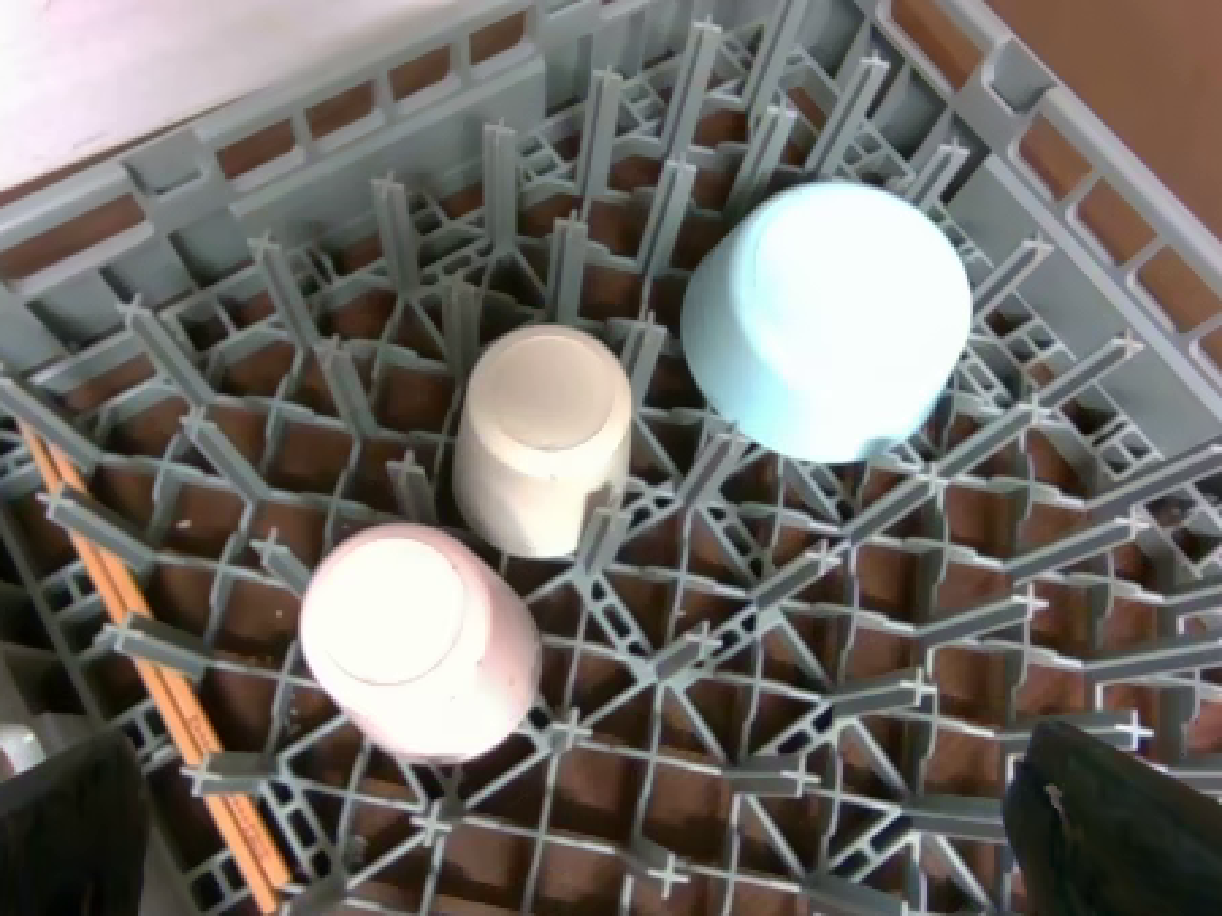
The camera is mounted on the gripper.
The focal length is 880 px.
Can you estimate how wide the pink cup at (418, 627) actually is? Tell me briefly.
5.8cm wide.

Is the white cup at (545, 432)'s width under 4cm?
nope

which one is more distant the pink cup at (418, 627) or the light-blue bowl at (827, 294)
Tell me briefly.
My answer is the light-blue bowl.

How far back from the lens is the grey rack at (1098, 559)? Tell me briefly.
About 39.1cm from the camera.

If I'm looking through this camera, how far away is the white cup at (545, 432)? Tell me briefly.
It's about 29.8cm away.

Edge to edge, how wide is the light-blue bowl at (827, 294)? Tell me briefly.
That'd be about 11.1cm.

